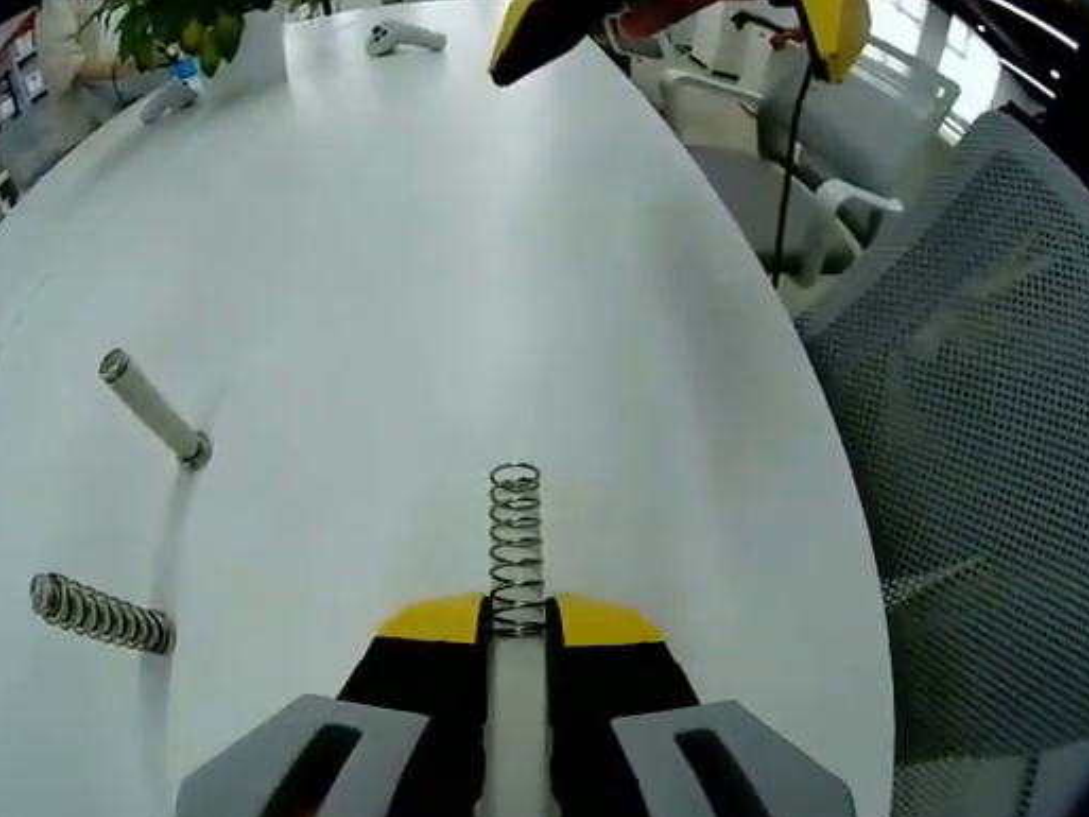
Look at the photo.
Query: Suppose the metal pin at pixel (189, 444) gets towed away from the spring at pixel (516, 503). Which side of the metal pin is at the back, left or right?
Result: Right.
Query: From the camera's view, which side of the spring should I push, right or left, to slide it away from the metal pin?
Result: Left.
